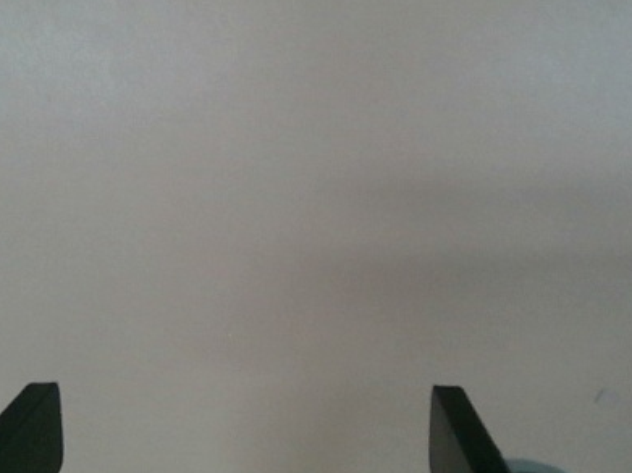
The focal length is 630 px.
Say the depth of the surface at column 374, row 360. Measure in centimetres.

Roughly 69.3 centimetres from the viewpoint.

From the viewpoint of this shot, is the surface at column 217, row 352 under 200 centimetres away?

yes

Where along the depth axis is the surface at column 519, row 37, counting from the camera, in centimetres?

Its depth is about 63.3 centimetres.

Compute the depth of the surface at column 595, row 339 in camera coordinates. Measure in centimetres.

About 70.8 centimetres.

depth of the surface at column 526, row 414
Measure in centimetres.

It's 72.0 centimetres away.

